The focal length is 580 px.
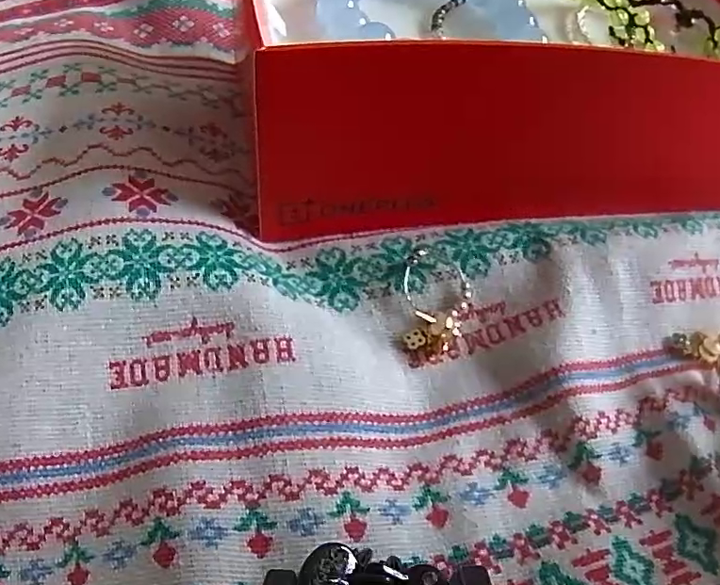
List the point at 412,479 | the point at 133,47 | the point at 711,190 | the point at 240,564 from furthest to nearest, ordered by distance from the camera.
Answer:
the point at 133,47 > the point at 711,190 > the point at 412,479 > the point at 240,564

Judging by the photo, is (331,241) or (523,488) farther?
(331,241)

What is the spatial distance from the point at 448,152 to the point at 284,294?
0.176 ft

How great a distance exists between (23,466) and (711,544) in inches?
5.93

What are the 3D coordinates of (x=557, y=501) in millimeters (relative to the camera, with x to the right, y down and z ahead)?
(43, 45, 141)

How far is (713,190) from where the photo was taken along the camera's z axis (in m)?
0.198

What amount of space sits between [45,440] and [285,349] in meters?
0.056

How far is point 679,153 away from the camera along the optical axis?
0.182 meters

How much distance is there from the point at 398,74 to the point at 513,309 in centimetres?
6.5

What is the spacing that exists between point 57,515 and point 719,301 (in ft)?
0.591

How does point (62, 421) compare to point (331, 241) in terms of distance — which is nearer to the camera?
point (62, 421)

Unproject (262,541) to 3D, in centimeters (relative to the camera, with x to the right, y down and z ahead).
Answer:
(-1.9, 4.7, 12.6)

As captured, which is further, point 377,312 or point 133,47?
point 133,47

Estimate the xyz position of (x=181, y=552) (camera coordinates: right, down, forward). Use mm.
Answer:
(-34, 48, 121)

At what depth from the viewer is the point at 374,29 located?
0.604 feet

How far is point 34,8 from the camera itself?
0.781 feet

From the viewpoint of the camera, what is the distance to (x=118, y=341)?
14.7cm

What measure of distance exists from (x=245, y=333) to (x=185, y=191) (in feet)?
0.158

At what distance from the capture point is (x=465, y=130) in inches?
6.55

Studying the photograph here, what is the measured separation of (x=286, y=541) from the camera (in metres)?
0.126

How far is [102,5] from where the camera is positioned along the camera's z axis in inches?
9.47

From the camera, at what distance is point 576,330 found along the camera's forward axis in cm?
16.7

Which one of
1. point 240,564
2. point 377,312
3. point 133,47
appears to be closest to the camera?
point 240,564
